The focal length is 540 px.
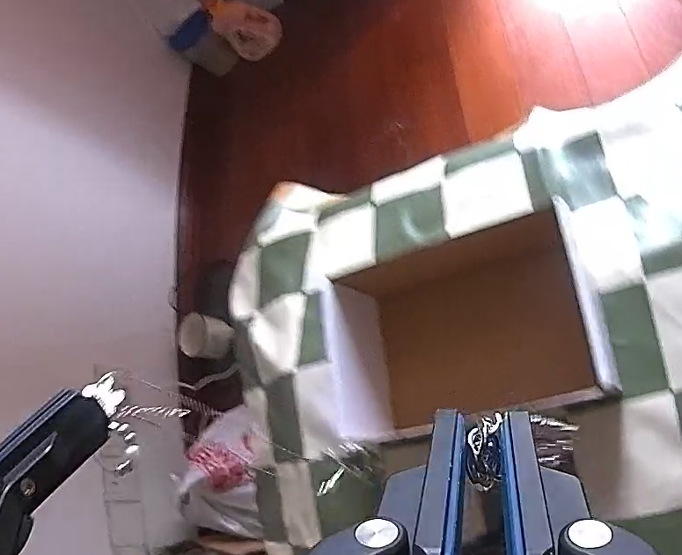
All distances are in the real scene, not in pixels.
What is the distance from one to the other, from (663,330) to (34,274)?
1036 millimetres

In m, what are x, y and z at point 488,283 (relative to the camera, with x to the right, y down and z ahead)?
(0.109, 0.004, 0.393)

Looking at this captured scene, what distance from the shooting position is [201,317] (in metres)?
1.15

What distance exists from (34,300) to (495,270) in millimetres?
897

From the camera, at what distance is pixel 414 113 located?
3.542ft

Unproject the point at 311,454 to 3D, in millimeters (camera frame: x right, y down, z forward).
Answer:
(-30, 150, 453)

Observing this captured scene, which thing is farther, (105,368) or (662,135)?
(105,368)

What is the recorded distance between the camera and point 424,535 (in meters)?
0.08

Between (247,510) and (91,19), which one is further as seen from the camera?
(91,19)

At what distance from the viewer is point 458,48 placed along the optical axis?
3.488 feet

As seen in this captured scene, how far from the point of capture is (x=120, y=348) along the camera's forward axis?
107.5 centimetres

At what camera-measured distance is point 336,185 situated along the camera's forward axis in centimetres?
114.6

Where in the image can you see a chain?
(486, 458)

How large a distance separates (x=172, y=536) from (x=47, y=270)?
58.2cm

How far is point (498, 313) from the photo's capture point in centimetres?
38.3

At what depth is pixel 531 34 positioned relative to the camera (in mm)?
973

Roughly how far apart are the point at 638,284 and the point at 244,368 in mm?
413

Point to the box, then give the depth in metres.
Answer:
[486,329], 0.386 metres

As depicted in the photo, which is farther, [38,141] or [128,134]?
[128,134]
